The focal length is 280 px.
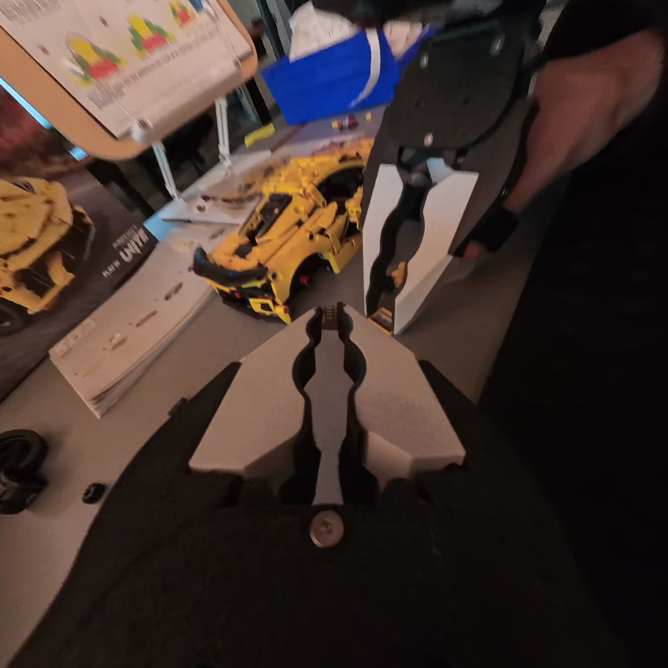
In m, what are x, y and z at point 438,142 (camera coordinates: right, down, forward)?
(0.056, -0.103, 0.150)

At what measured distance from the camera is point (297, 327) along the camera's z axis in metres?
0.114

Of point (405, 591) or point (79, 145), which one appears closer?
point (405, 591)

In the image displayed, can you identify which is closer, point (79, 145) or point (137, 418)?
point (137, 418)

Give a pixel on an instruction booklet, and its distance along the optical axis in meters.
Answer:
(133, 336), 0.312 meters

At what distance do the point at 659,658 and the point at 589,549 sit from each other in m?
0.025

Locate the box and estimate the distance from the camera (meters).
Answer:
(54, 246), 0.359 meters

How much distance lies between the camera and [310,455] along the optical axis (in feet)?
0.553

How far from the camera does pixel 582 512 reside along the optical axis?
0.333 feet

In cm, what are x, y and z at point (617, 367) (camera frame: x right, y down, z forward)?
(12.5, 1.5, 12.4)

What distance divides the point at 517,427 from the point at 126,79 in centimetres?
57.9

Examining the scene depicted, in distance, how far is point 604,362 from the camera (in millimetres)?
127

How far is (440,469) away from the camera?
64 millimetres

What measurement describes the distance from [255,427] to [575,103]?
0.684ft

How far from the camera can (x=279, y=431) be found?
0.071m

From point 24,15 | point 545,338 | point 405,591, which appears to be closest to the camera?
point 405,591

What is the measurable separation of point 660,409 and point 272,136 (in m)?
0.757

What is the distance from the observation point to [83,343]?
1.115ft

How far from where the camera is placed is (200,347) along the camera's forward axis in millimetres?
269
